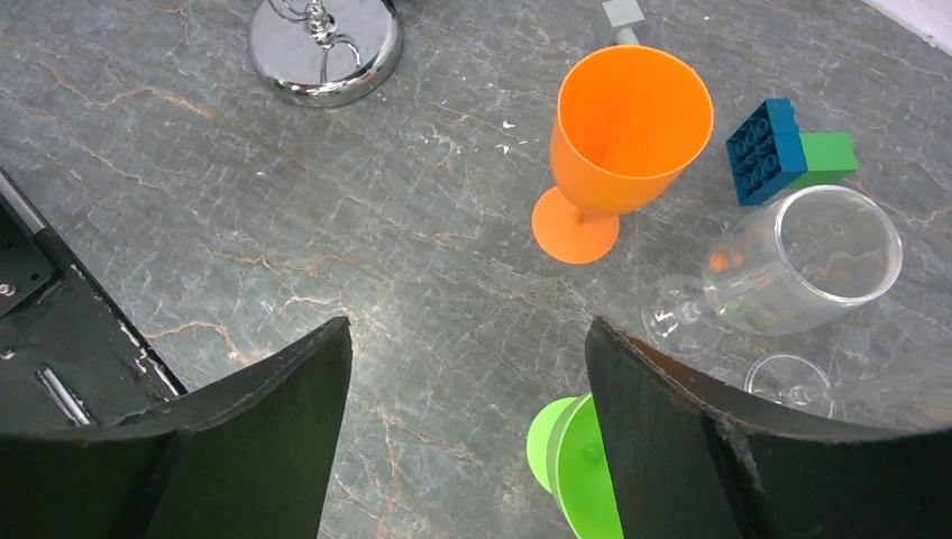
What are the components, in centimeters, of the vector that starts at the fingertips and ends at the orange foot disc? Use camera axes x right, y forward, z up.
[8.5, 25.9, 4.1]
Tell me the coordinates of the orange goblet in the camera's frame of reference, where the axes are x right, y forward, z up, in centimeters.
[10.5, 31.8, 9.3]
